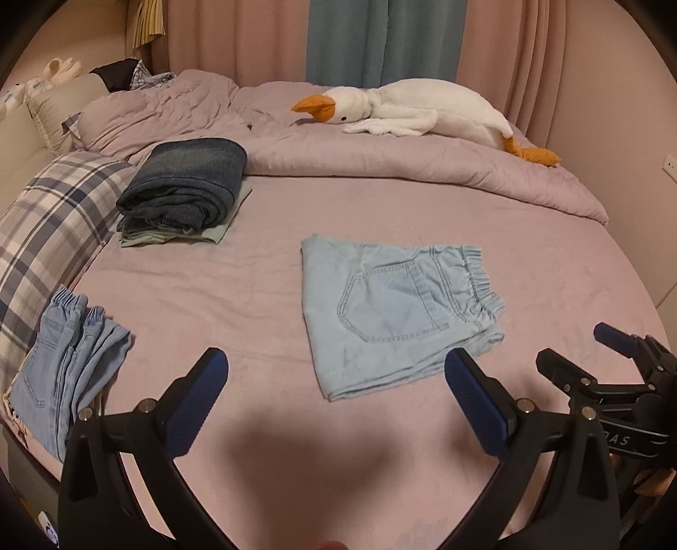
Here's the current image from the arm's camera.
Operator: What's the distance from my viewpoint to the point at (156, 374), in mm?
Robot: 228
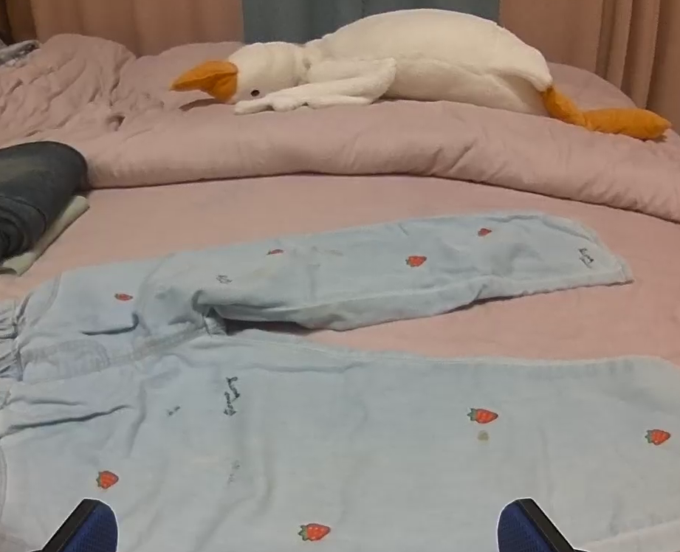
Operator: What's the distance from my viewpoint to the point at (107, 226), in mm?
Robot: 499
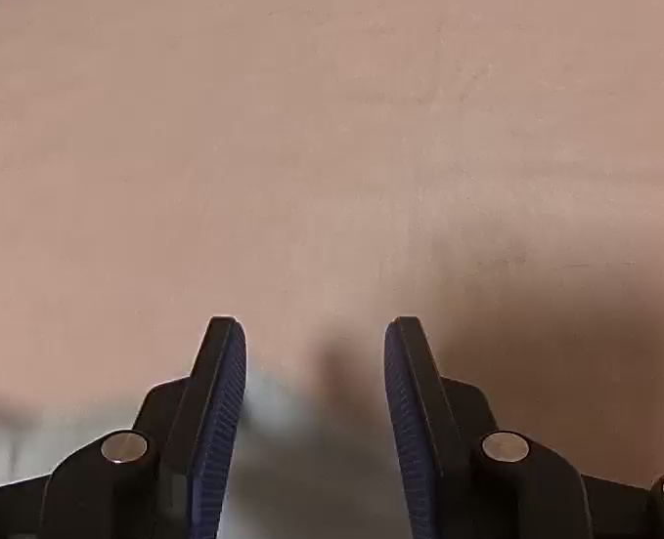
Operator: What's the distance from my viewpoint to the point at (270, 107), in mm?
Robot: 186
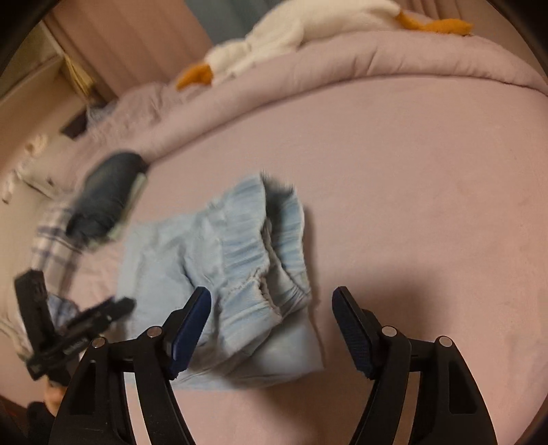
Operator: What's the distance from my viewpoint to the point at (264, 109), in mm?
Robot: 330
